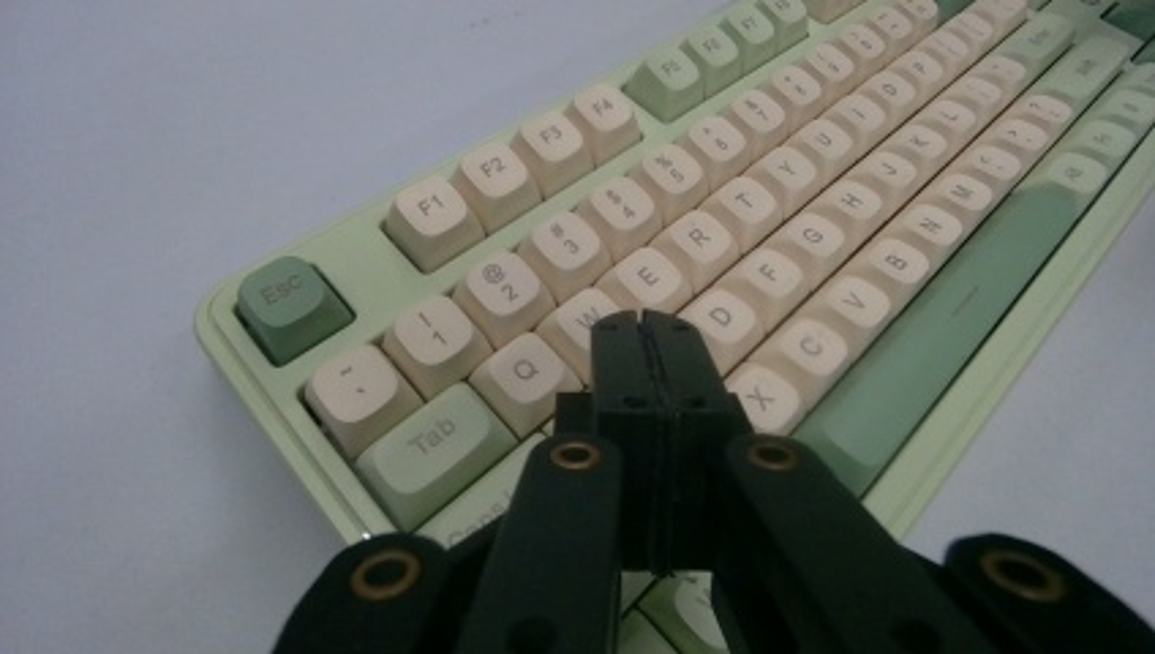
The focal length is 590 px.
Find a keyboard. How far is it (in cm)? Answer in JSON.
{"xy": [848, 181], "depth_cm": 16.3}
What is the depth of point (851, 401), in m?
0.128
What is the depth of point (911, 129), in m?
0.178
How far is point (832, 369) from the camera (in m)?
0.130
